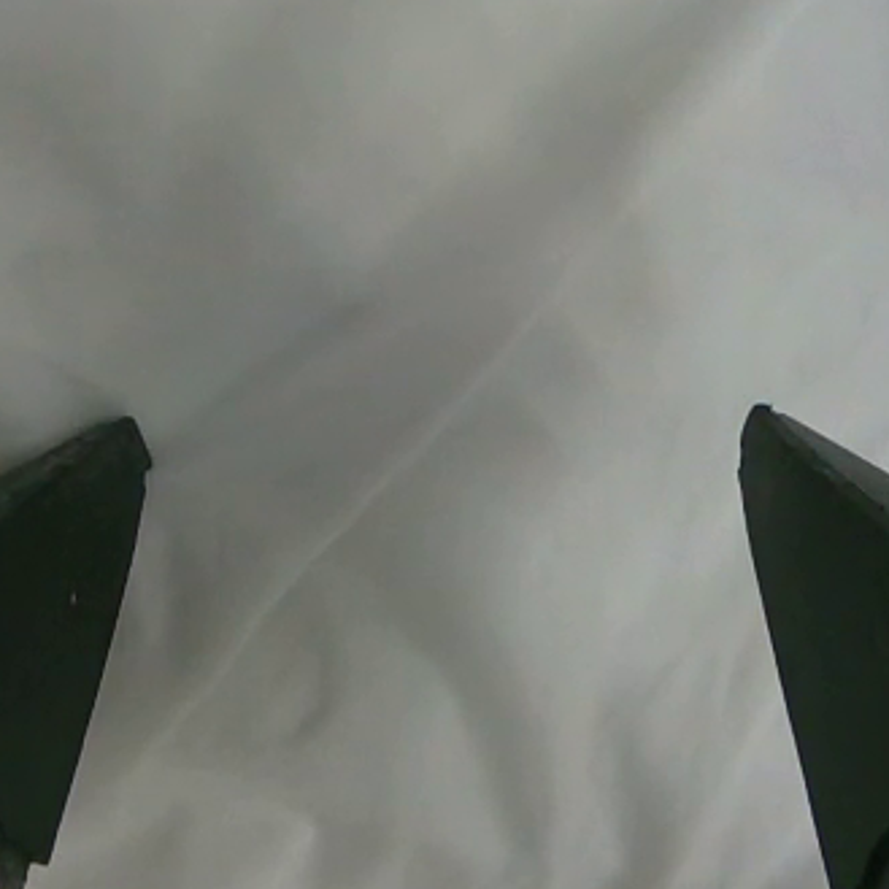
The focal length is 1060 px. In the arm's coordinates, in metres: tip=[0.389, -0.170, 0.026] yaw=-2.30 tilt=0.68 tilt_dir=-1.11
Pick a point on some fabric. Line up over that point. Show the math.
Fabric: at (395, 79)
Going straight down, the gripper lands at: (405, 409)
Gap right in the picture ~ -0.001 m
Gap up in the picture ~ 0.050 m
Picture right, in the arm's axes = (cos(yaw), sin(yaw)) = (cos(-2.30), sin(-2.30)) = (-0.666, -0.746)
Picture up, in the arm's axes = (-sin(yaw), cos(yaw)) = (0.746, -0.666)
Move = gap right * picture right + gap up * picture up = -0.001 * (-0.666, -0.746) + 0.050 * (0.746, -0.666) = (0.038, -0.033) m
Goal = tip + move = (0.389, -0.170) + (0.038, -0.033) = (0.427, -0.203) m
Length of the move = sqrt(0.038**2 + (-0.033)**2) = 0.050 m
Already lined up (within 0.02 m)? 0.050 >= 0.02, so no
